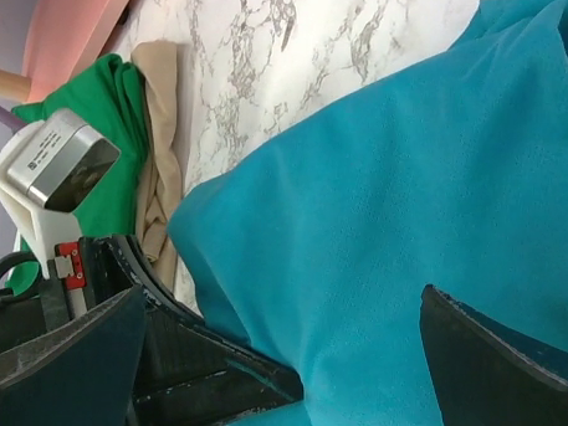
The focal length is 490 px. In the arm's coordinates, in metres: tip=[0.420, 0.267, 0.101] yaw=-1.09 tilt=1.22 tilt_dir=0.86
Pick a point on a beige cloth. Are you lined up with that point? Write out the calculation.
Beige cloth: at (159, 191)
Where the gripper would land if it went straight down: (400, 307)
Gap right in the picture: about -0.207 m
Gap up in the picture: about 0.093 m
Picture right, in the arm's axes = (cos(yaw), sin(yaw)) = (cos(-1.09), sin(-1.09)) = (0.462, -0.887)
Picture up, in the arm's axes = (-sin(yaw), cos(yaw)) = (0.887, 0.462)
Move = gap right * picture right + gap up * picture up = -0.207 * (0.462, -0.887) + 0.093 * (0.887, 0.462) = (-0.013, 0.227) m
Goal = tip + move = (0.420, 0.267) + (-0.013, 0.227) = (0.407, 0.494) m
Length of the move = sqrt((-0.013)^2 + 0.227^2) = 0.227 m
Lined up (within 0.02 m)? 0.227 >= 0.02, so no
